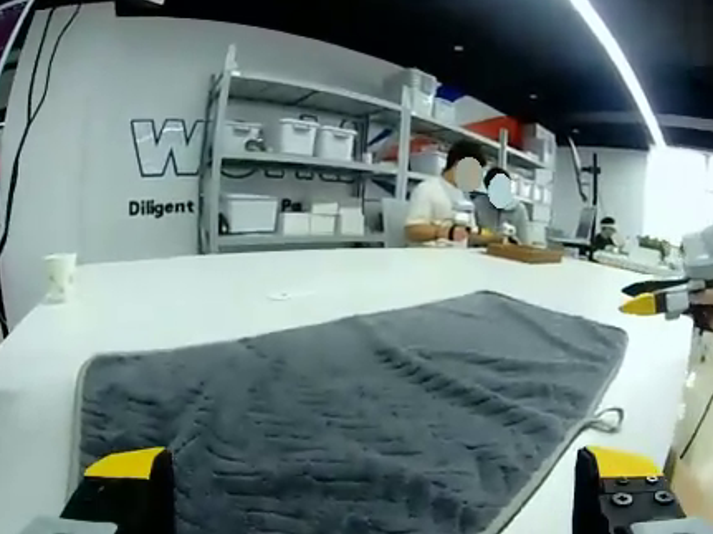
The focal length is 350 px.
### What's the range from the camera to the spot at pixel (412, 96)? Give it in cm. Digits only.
285

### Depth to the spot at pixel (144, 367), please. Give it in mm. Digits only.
286

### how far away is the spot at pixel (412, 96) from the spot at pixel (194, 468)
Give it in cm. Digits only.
321

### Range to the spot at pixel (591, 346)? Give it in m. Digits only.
0.40

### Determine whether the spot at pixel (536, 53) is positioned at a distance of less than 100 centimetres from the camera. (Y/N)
N.

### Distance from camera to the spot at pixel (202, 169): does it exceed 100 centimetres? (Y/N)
Y.

